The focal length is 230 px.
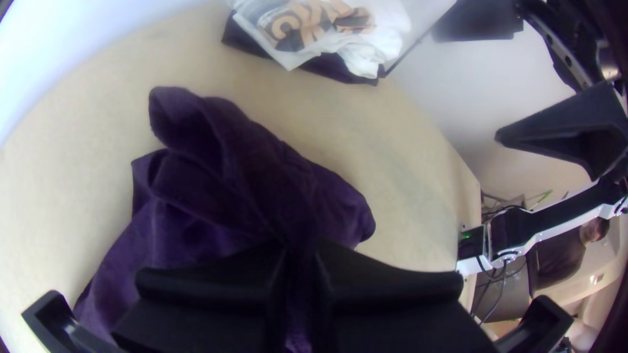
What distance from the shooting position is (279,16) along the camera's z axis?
222 millimetres

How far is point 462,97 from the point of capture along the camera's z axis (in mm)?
889

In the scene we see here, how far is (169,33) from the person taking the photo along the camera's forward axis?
24.3 centimetres

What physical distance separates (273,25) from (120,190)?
247 mm

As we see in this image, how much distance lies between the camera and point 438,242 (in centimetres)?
30.3

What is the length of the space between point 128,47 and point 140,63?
0.053 meters

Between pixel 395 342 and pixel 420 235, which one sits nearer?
pixel 395 342

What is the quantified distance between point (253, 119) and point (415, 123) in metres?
0.330

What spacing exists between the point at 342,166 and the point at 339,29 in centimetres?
20.9

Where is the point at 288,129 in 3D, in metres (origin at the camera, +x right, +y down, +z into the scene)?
(-0.011, -0.061, 0.260)

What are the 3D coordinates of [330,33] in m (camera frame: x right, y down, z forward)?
(0.048, -0.216, 0.276)

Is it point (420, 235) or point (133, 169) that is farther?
point (420, 235)

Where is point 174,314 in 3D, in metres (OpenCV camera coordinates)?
(-0.026, 0.028, 0.036)

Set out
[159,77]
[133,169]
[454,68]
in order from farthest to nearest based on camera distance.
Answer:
1. [454,68]
2. [159,77]
3. [133,169]

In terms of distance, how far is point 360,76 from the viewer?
35.9 centimetres

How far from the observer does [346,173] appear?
0.885 ft

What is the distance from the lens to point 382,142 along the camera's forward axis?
327mm

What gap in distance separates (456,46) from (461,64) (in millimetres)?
95

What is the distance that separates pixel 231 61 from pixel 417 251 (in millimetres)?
367

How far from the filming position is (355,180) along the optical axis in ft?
0.894

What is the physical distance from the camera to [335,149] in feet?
0.913

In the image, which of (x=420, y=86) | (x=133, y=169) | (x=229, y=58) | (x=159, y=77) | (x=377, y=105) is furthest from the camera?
(x=420, y=86)

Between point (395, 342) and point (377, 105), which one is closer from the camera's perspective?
point (395, 342)
